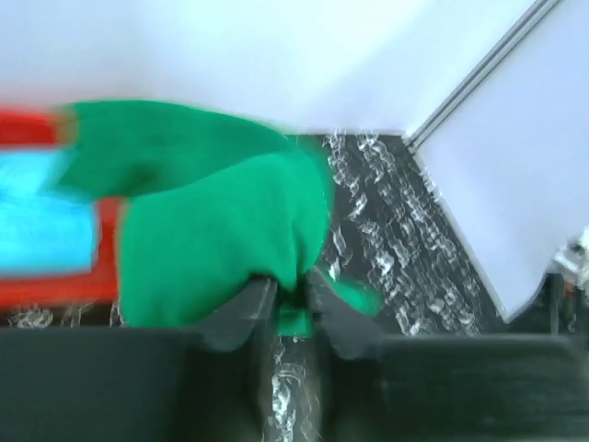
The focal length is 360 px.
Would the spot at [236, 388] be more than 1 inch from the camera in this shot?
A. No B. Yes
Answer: B. Yes
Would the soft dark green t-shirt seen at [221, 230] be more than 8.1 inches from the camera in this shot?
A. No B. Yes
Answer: A. No
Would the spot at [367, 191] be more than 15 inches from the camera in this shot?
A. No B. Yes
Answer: B. Yes
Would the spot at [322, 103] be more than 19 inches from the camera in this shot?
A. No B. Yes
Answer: B. Yes
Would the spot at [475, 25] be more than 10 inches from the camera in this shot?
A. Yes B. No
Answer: A. Yes
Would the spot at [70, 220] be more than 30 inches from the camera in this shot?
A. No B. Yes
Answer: A. No
